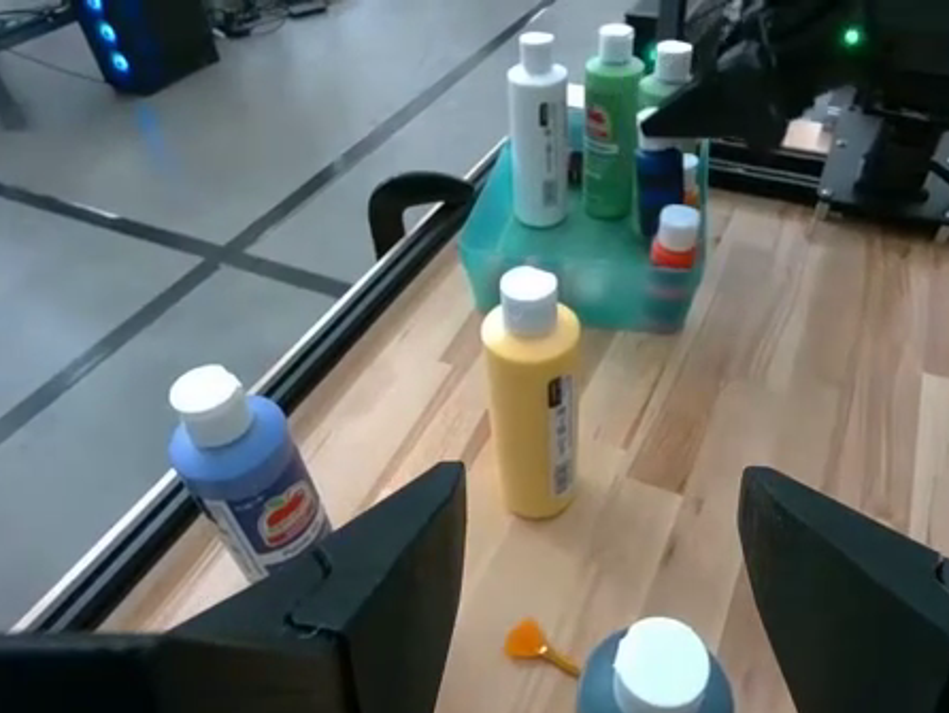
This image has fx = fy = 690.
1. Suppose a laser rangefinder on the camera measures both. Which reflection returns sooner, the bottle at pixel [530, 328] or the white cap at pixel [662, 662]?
the white cap
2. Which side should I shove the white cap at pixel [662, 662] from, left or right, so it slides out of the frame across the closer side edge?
left
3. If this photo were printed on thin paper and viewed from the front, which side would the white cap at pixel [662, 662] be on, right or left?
right
